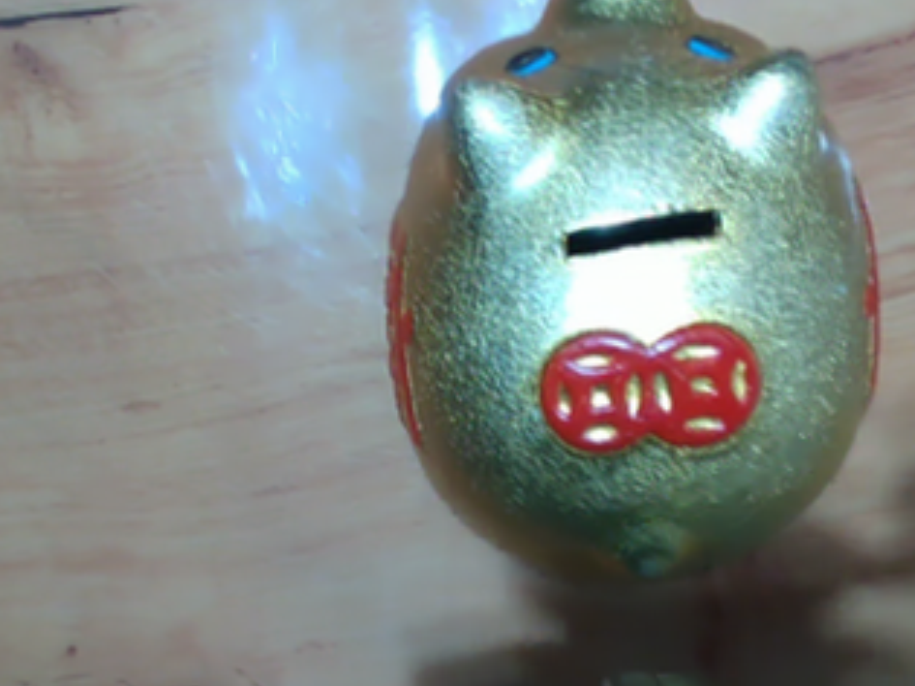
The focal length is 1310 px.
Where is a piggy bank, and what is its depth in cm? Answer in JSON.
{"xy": [634, 257], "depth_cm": 30.3}
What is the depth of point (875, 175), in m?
0.416
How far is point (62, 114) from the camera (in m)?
0.426
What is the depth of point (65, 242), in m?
0.430
